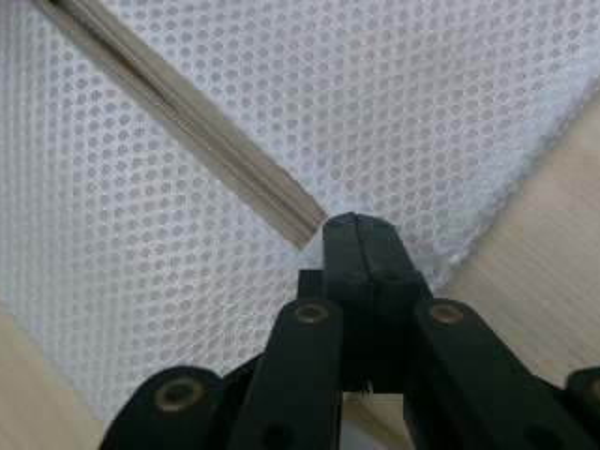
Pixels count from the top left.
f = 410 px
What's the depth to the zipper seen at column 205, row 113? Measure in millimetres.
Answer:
126 millimetres
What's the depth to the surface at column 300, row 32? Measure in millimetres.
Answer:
123 millimetres
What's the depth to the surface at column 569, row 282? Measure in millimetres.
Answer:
101 millimetres
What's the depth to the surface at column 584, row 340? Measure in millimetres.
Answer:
98 millimetres
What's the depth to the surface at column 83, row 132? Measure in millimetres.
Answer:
134 millimetres
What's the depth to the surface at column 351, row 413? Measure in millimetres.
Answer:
105 millimetres
